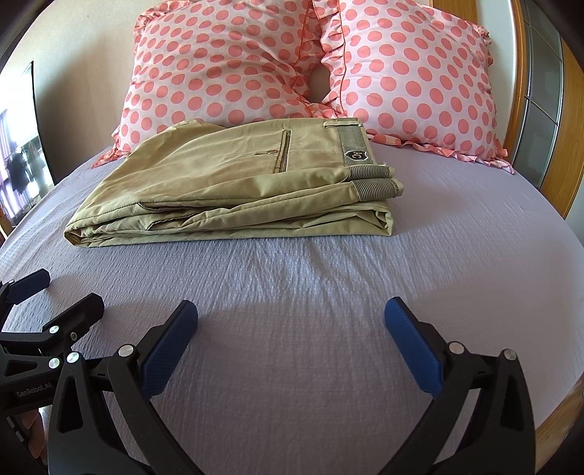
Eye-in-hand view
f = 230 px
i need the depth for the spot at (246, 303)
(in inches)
around 5in

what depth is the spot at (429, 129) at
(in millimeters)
around 309mm

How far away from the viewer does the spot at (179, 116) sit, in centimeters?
around 33cm

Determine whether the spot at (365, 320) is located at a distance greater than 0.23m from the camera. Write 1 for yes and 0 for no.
0

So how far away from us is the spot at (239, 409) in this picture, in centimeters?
around 8cm

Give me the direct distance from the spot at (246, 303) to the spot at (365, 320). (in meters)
around 0.07m

